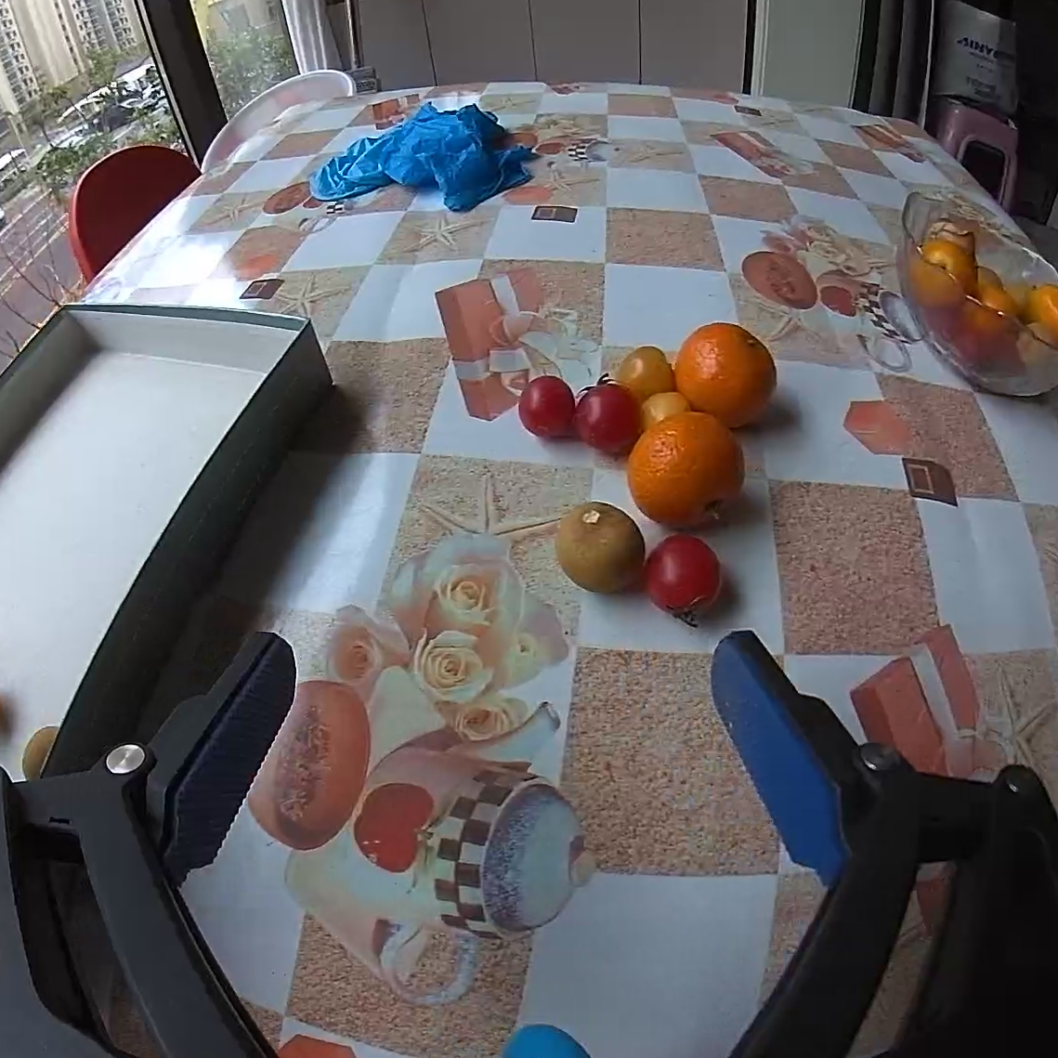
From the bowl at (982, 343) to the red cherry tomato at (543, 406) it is 0.201 meters.
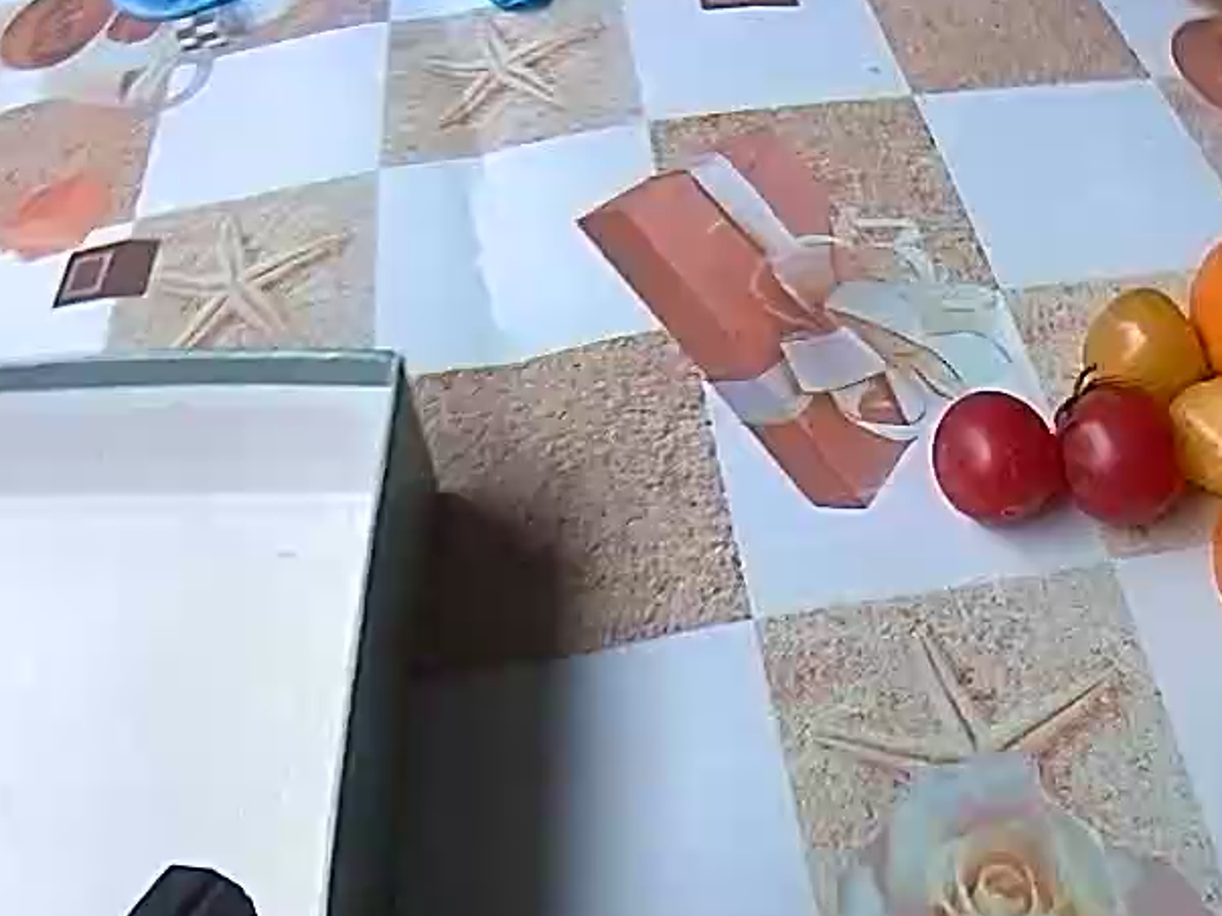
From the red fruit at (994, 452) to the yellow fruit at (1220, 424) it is 0.042 meters.
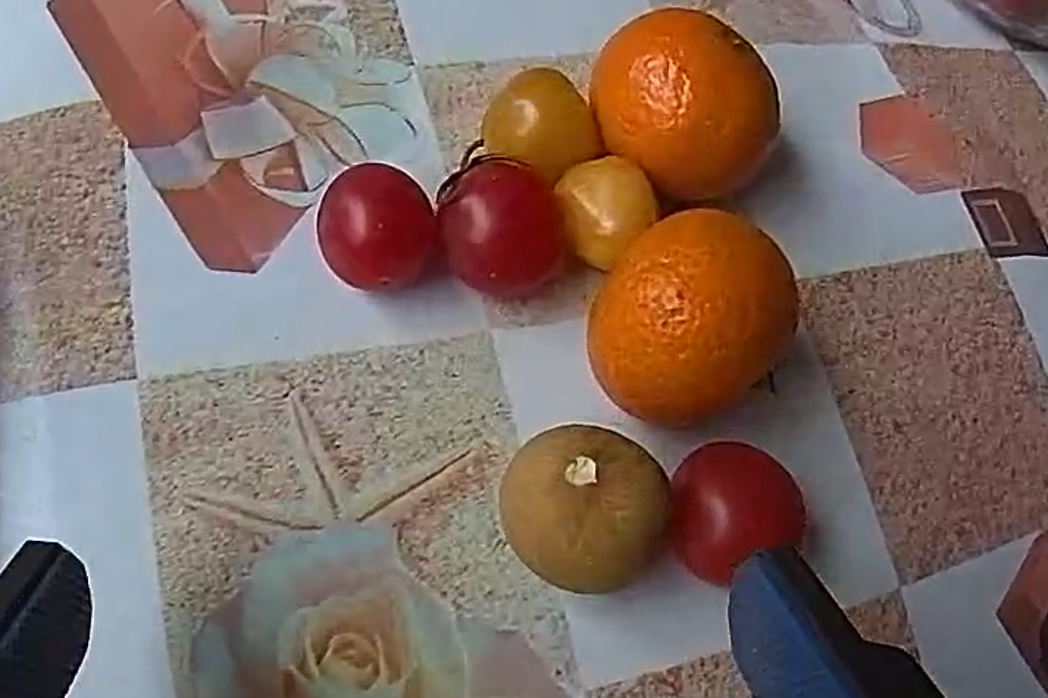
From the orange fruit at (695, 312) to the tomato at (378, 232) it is 0.054 meters.
